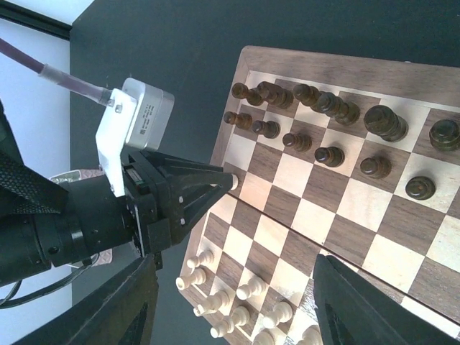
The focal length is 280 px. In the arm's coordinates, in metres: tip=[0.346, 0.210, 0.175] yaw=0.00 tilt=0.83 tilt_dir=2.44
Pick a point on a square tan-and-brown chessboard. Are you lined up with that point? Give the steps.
Square tan-and-brown chessboard: at (295, 208)
Going straight down, the gripper lands at: (360, 225)
Gap right in the image ≈ -0.052 m
Gap up in the image ≈ 0.009 m
Image right, in the arm's axes = (cos(yaw), sin(yaw)) = (cos(0.00), sin(0.00)) = (1.000, 0.000)
Image up, in the arm's axes = (-sin(yaw), cos(yaw)) = (0.000, 1.000)
Move = gap right · image right + gap up · image up = -0.052 · (1.000, 0.000) + 0.009 · (0.000, 1.000) = (-0.052, 0.009) m
Goal = tip + move = (0.346, 0.210) + (-0.052, 0.009) = (0.294, 0.219) m
Distance to move = √((-0.052)² + 0.009²) = 0.053 m
Lined up (within 0.02 m)? 0.053 ≥ 0.02, so no
